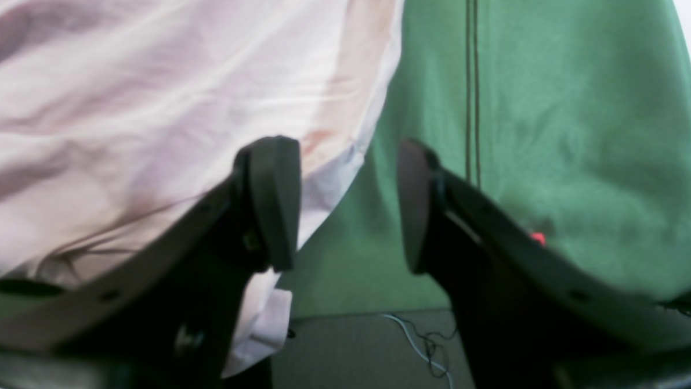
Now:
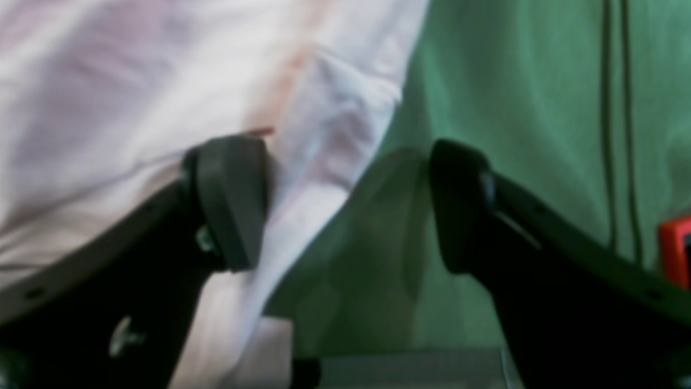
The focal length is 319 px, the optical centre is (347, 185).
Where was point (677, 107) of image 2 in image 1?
[505, 176]
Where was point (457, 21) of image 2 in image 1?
[389, 123]
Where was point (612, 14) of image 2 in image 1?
[470, 125]
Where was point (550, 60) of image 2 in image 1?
[438, 147]
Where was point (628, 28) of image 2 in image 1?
[478, 133]
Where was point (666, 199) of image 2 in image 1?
hidden
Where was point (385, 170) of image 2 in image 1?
[346, 204]
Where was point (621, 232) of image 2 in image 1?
hidden
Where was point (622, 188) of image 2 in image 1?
hidden
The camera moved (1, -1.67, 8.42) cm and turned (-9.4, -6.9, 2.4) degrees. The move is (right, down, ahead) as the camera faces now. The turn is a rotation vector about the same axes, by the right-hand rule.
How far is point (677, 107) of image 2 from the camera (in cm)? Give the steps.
In image 1: (505, 176)
Lens distortion: too large to triangulate
Depth by eye ≈ 11.8 cm
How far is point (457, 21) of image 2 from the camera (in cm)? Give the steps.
In image 1: (389, 123)
Lens distortion: small
Corrected for the turn = (389, 123) rotated by (9.4, 6.9, -2.4) degrees = (428, 61)
Shift in y = 61 - 21 = 40 px
Pixels from centre = 61 - 185 = -124 px
Depth = (focal length · move down - pixels from centre · move ahead) / shift = (319 · (-1.67) - (-124) · 8.42) / 40 = (-532.73 - (-1044.08)) / 40 = 511.35 / 40 = 12.8 cm
